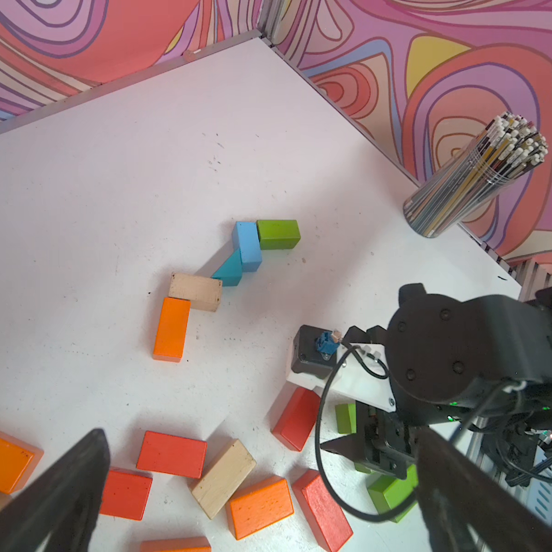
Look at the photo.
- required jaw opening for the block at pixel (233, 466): 0.03 metres.
